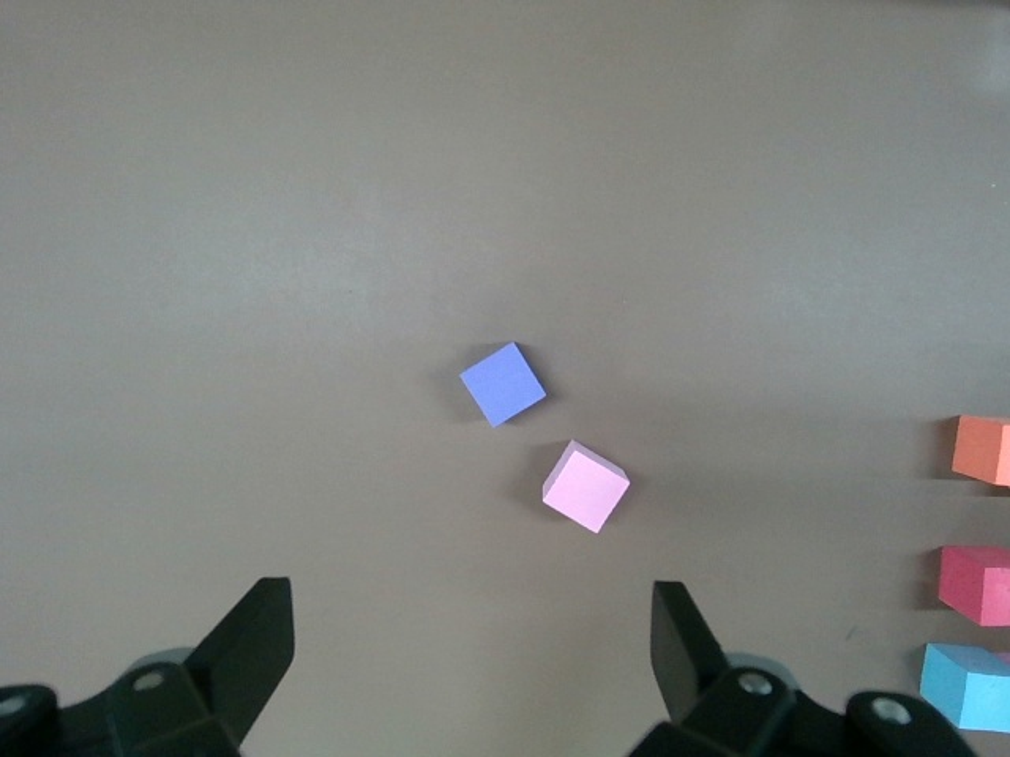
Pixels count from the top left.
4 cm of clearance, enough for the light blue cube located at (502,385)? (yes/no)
no
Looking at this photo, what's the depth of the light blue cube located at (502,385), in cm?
Roughly 58.1 cm.
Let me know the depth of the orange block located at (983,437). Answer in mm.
That's 608 mm.
